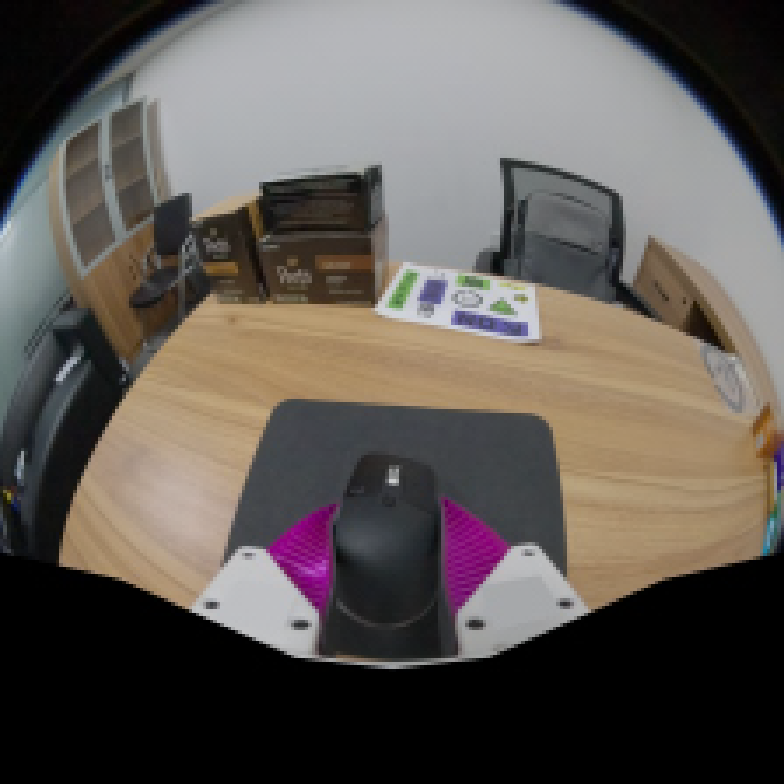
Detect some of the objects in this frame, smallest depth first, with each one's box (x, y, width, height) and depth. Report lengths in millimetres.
black mouse pad: [224, 399, 343, 175], 232 mm
brown cardboard box: [192, 192, 74, 112], 307 mm
brown cardboard box: [259, 217, 129, 91], 340 mm
white sticker sheet: [374, 262, 168, 81], 377 mm
black chair: [476, 158, 182, 160], 625 mm
black chair: [130, 192, 80, 162], 1250 mm

